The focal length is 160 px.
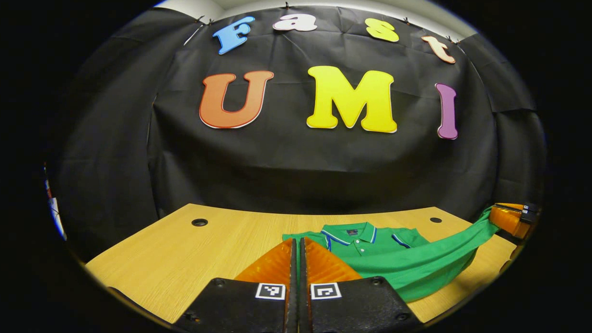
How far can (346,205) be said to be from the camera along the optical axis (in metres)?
0.48

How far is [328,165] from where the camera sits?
46.6cm

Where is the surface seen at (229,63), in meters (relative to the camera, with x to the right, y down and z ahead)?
(-0.271, -0.480, 0.447)

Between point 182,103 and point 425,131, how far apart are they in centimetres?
95.1

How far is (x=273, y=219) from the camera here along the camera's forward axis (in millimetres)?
434

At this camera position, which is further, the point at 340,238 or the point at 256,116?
the point at 256,116

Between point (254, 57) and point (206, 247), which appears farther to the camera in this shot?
point (254, 57)

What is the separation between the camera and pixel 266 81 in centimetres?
45.7

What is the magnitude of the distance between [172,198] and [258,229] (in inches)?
17.28

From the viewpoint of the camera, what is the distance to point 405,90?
16.33 inches

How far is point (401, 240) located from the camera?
27.2cm

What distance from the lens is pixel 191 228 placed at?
31.9 cm

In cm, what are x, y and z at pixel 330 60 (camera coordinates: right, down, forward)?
(12.5, -44.6, 43.1)

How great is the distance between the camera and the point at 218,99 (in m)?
0.46

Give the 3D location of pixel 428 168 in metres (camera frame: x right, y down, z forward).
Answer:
(0.524, 0.005, 0.442)

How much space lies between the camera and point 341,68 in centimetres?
43.2

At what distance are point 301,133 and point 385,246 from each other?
1.403ft

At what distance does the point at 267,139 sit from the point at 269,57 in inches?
15.12

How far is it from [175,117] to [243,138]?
0.32 meters

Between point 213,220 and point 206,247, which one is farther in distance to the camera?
point 213,220

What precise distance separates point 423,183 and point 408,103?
354mm
